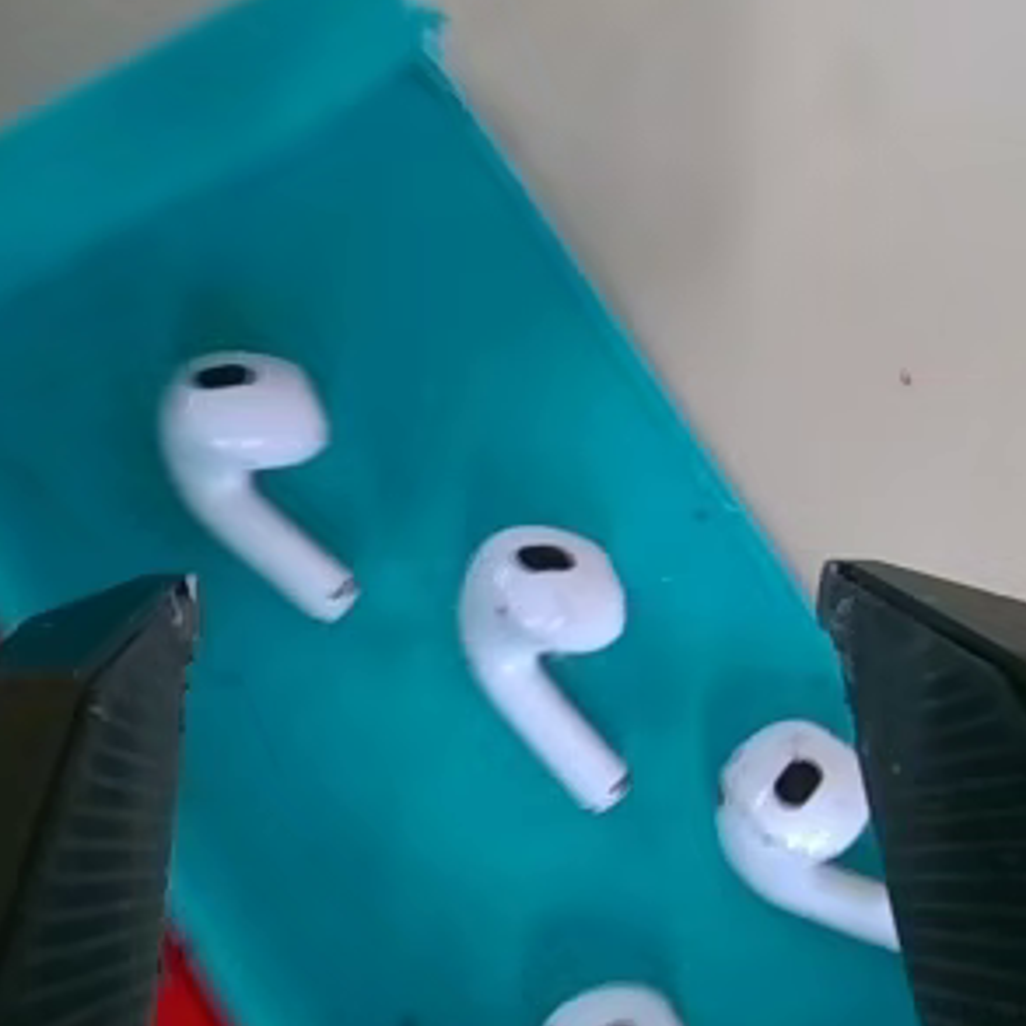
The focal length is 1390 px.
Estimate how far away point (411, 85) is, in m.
0.180
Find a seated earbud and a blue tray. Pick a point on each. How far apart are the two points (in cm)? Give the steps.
Seated earbud: pixel (796, 810), depth ≈ 16.1 cm
Blue tray: pixel (281, 183), depth ≈ 17.3 cm
Offset across the image ≈ 9.8 cm
Depth offset = 17.3 - 16.1 = 1.2 cm
Distance = √(offset across the image² + depth offset²) = √(9.8² + 1.2²) = 9.9 cm
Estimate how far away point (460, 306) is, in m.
0.177
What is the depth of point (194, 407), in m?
0.157
